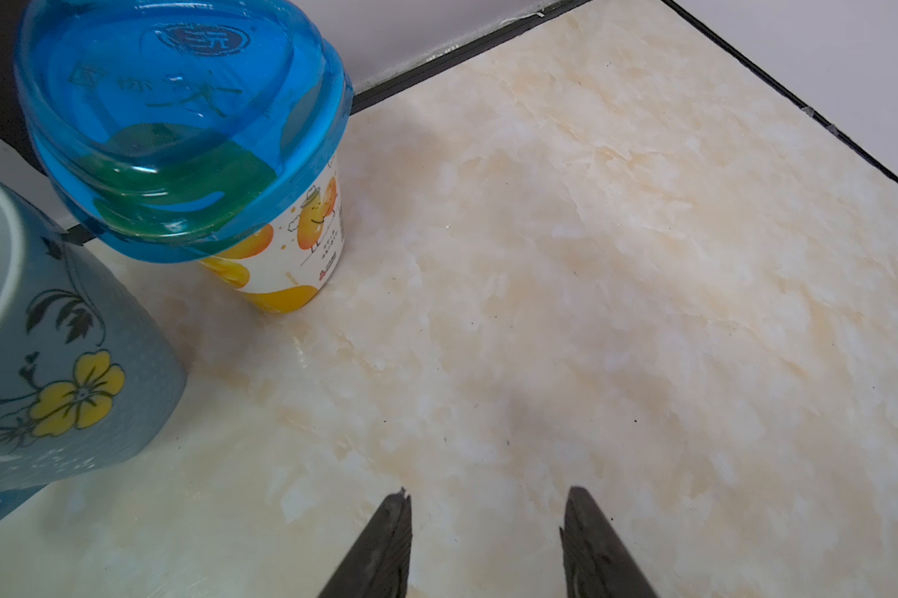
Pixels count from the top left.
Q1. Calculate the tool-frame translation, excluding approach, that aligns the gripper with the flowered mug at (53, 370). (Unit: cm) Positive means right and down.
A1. -11.2, -2.6

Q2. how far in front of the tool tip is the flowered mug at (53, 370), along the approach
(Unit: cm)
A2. 2.0

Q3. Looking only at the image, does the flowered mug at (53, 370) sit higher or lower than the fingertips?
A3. higher

